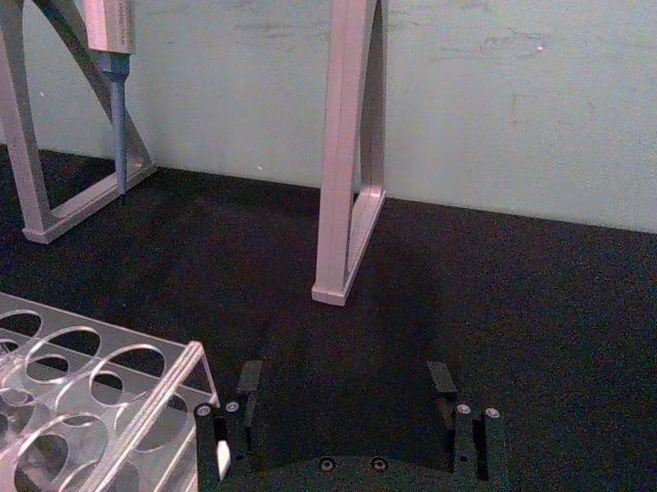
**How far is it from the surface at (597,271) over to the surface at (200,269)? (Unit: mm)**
Around 321 millimeters.

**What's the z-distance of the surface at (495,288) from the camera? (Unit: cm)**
30.6 centimeters from the camera.

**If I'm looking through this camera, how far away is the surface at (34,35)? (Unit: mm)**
The camera is 458 millimeters from the surface at (34,35).

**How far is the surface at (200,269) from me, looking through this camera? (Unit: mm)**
Estimated at 336 millimeters.

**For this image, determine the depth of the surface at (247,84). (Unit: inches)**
It's about 16.5 inches away.

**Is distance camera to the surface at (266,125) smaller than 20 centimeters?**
no

